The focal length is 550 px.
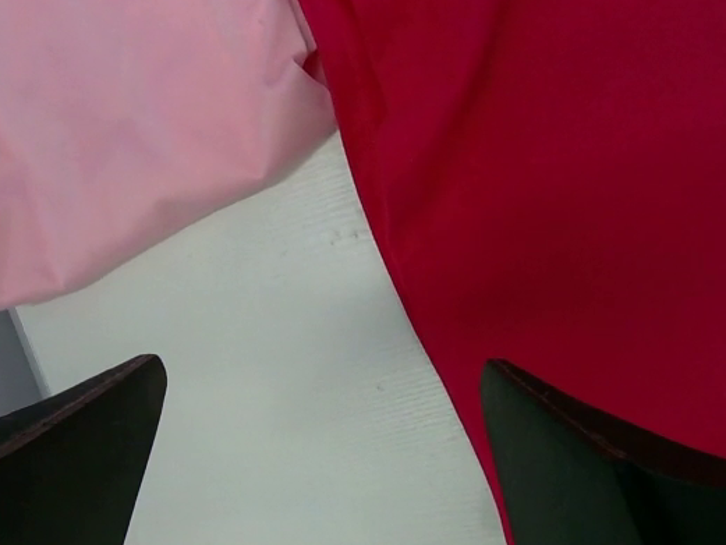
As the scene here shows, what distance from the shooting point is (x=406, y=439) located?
0.287 meters

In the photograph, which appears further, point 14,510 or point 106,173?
point 106,173

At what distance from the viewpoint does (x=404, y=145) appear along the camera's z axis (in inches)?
9.80

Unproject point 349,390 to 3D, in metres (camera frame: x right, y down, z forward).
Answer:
(-0.008, 0.064, 0.292)

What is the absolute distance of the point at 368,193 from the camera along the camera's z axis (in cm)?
26.7

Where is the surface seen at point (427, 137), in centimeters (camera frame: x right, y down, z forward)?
(2.8, -6.0, 24.7)

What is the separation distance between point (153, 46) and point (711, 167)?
10.19 inches

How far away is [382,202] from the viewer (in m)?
0.261

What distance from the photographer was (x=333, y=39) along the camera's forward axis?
0.827ft

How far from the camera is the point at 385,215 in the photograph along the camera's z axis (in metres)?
0.260

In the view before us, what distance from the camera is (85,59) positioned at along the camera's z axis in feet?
0.933

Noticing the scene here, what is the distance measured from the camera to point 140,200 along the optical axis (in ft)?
0.934

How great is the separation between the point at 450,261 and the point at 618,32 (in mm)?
116

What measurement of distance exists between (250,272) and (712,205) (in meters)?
0.219

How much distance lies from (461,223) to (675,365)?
11.3 cm

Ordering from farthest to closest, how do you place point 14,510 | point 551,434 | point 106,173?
point 106,173 → point 551,434 → point 14,510

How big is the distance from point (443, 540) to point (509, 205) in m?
0.181

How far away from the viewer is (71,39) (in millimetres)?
285

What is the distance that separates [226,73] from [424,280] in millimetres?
137

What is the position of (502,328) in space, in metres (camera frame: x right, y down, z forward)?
(0.066, 0.027, 0.260)

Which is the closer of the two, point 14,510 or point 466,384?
point 14,510

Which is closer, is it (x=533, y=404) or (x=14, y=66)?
(x=533, y=404)

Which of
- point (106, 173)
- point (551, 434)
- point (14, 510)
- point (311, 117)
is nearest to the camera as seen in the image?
point (14, 510)
